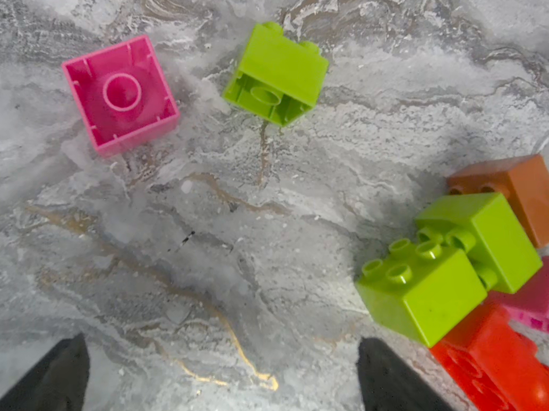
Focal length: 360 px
How far ahead of your fingertips is the upturned pink brick at (120, 95), counting only the way the gripper faces?
Around 6.5 cm forward.

What forward distance along the gripper's pointing direction separates the fingertips from the tipped lime brick at (275, 76)?
6.6 cm along the approach axis.

The gripper must shift which way to line up with the upturned pink brick at (120, 95), left or right?
Left, judging by the image.

How far left/right must the TCP travel to sit in line with the tipped lime brick at (275, 76)?
My estimate is 1.9 cm to the right.

On the wrist camera, does the arm need to shift up or down to be pointed dead at the tipped lime brick at (275, 76)?
The gripper should go up.

in the cam frame, jaws up or down toward the upturned pink brick at (120, 95)
The answer is up.

